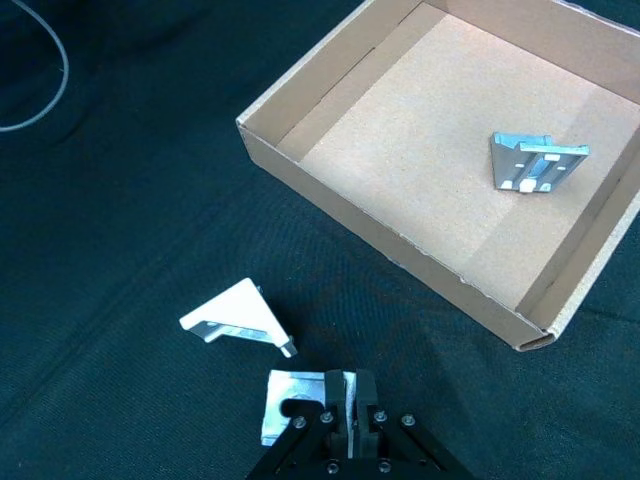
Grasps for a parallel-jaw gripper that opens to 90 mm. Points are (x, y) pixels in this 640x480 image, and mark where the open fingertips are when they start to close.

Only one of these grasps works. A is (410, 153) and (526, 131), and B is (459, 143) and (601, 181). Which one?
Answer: B

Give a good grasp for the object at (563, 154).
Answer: [[459, 170], [596, 164]]

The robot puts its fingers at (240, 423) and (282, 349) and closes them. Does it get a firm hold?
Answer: No

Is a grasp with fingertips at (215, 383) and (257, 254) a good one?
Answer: Yes

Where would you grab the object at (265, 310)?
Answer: [[242, 357], [264, 274]]

